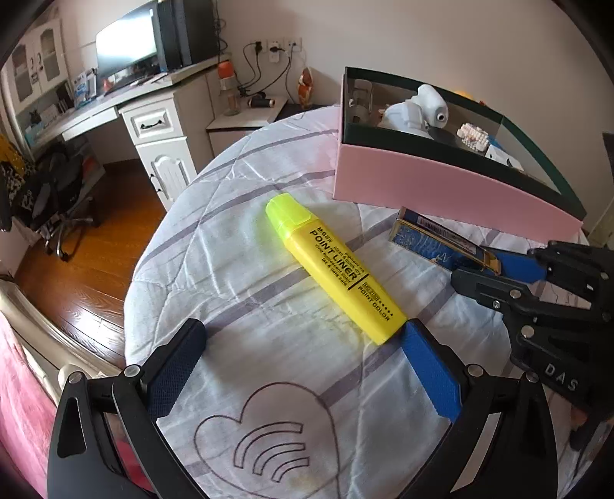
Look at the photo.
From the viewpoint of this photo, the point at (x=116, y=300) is 849 millimetres away.
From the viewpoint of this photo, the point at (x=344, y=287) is 108 millimetres away.
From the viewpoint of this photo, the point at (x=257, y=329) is 106 millimetres away.
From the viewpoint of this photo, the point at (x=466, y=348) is 97 millimetres away.
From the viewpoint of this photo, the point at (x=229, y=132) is 873 millimetres away.
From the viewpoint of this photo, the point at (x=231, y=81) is 765 millimetres away.
